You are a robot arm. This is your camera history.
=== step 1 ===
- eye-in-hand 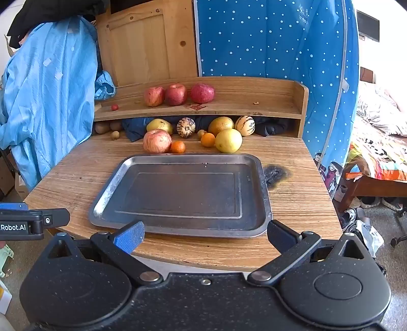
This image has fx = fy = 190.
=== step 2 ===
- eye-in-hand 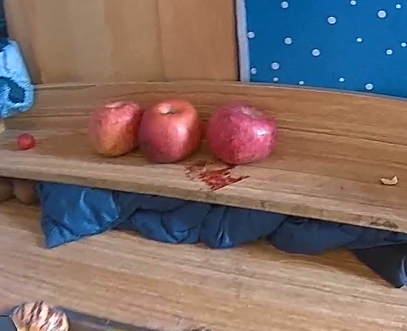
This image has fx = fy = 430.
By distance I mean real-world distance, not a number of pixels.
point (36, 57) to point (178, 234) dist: 346 mm
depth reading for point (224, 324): 342 mm
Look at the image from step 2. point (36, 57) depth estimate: 589 mm
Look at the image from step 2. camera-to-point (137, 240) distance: 463 mm
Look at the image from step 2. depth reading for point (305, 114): 446 mm
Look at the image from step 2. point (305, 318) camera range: 337 mm
